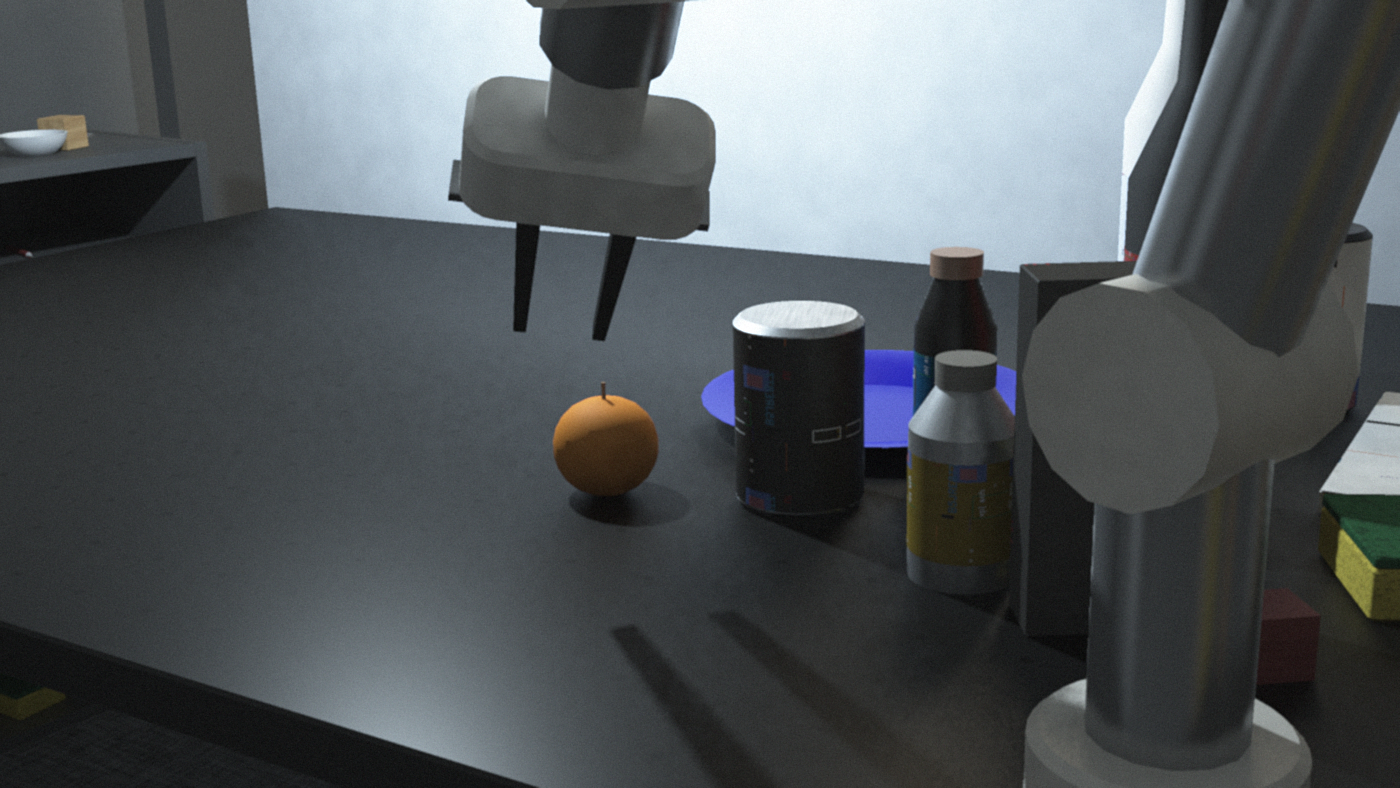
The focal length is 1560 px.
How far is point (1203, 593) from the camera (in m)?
0.516
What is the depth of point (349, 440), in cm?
103.2
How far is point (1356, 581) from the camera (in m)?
0.742
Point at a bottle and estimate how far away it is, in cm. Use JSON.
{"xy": [961, 479], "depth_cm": 75.0}
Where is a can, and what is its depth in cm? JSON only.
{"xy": [799, 408], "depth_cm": 84.9}
